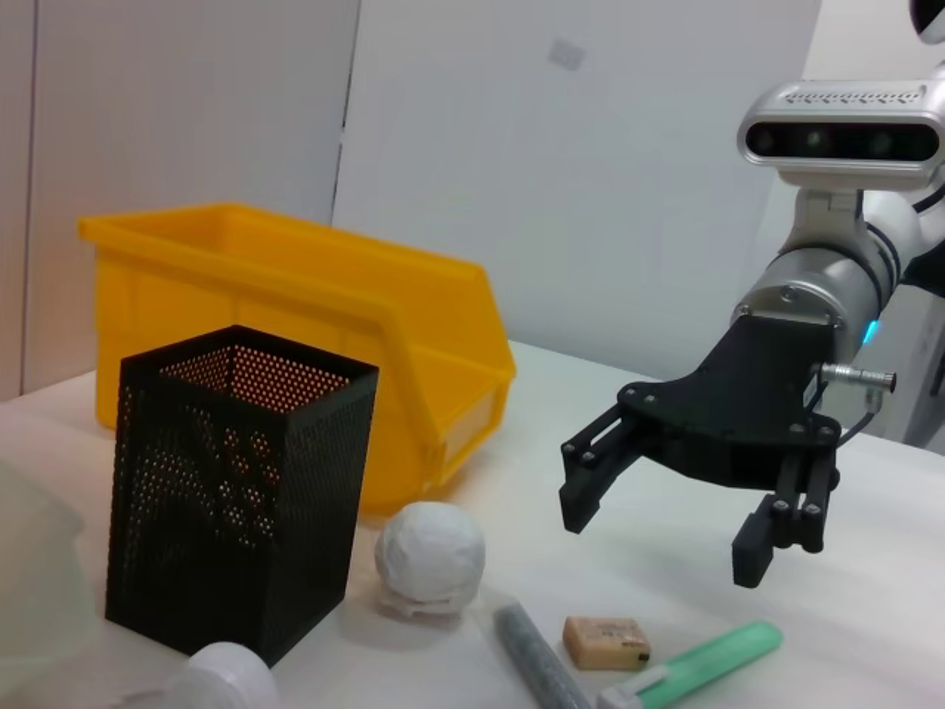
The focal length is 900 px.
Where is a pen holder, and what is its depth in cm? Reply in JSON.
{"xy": [241, 443], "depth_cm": 31.6}
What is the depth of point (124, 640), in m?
0.352
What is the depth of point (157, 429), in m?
0.328
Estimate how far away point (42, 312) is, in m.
0.544
